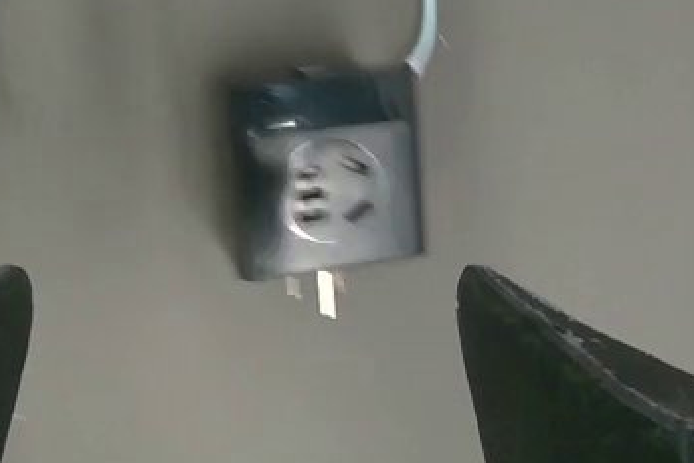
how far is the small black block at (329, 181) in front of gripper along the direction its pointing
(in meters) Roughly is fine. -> 0.07 meters or so.
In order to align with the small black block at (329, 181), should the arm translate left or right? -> For the small black block at (329, 181), it's right.
